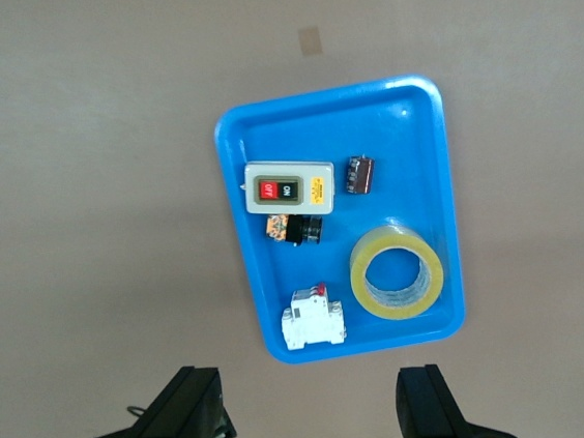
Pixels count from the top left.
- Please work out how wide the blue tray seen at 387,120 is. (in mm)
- about 261 millimetres
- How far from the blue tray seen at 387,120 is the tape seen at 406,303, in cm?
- about 22.6 centimetres
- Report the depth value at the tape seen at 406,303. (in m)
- about 0.502 metres
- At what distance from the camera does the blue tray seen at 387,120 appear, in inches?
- about 19.0 inches
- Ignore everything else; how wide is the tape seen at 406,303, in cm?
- about 12.0 centimetres
